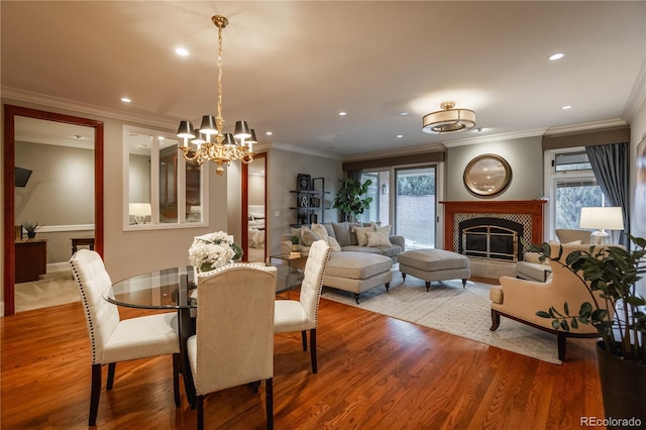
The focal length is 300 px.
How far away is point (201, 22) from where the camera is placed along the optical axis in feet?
7.13

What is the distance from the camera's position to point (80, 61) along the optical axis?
2725mm

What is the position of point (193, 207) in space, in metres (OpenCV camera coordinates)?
(-2.18, -0.13, 5.02)

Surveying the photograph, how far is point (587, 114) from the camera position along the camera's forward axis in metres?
4.25

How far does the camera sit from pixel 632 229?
4.24 metres

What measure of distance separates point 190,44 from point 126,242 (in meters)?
3.06

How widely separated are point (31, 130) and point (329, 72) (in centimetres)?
582

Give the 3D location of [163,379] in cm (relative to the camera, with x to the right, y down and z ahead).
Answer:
(-120, 123, 224)

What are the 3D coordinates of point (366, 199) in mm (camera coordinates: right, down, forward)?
(1076, -384, 7332)

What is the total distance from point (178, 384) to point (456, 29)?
125 inches

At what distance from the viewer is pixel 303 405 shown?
1.94m

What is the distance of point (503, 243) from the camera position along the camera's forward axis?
546 centimetres

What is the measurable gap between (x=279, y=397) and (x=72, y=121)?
4.25 metres

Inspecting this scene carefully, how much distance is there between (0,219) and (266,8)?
12.6 feet

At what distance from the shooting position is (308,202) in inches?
270

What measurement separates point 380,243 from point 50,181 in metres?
6.58

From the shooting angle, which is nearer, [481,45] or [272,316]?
[272,316]

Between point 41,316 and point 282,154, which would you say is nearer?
point 41,316

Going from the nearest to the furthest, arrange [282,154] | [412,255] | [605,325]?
[605,325]
[412,255]
[282,154]

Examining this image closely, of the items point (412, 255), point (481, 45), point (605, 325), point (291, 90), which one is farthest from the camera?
point (412, 255)

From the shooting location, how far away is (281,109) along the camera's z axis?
4.08m

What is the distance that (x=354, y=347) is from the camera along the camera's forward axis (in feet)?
8.97

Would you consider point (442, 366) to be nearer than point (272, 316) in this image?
No
